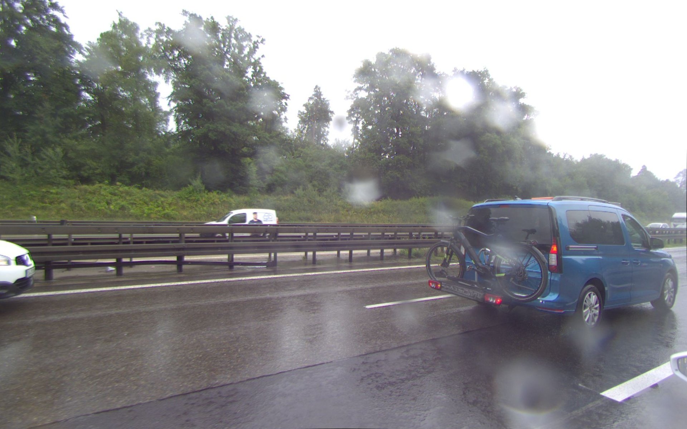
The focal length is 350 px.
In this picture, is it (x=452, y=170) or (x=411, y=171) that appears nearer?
(x=411, y=171)

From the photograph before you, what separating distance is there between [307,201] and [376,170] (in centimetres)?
1520

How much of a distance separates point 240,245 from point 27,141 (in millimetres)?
38527

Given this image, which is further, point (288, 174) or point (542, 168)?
point (542, 168)

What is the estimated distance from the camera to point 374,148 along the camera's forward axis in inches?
2138

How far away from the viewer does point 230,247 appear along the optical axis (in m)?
9.57

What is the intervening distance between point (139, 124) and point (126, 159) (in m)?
4.14

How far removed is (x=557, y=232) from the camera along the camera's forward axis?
4.42m

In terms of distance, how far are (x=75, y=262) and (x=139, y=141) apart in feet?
124

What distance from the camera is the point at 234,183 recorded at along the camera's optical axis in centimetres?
4564

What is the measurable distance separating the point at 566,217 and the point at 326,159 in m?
49.5

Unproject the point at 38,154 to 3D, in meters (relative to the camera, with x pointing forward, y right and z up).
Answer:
(35.22, -30.70, 5.98)

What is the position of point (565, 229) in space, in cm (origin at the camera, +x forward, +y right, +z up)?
(467, 291, -16)

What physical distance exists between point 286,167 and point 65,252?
49.9 meters

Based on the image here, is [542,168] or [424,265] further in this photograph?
[542,168]

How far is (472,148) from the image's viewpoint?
57.3 m

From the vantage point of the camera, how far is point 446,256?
17.1 ft

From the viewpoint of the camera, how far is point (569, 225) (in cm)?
436

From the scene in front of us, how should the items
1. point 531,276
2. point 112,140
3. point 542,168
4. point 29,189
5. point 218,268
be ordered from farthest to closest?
point 542,168
point 112,140
point 29,189
point 218,268
point 531,276

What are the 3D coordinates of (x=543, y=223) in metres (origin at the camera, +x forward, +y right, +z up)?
(4.24, 2.37, -0.08)

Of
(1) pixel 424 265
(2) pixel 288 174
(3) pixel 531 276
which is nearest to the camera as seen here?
(3) pixel 531 276

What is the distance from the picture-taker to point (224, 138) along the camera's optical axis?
133ft

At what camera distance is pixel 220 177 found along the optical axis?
43.7m
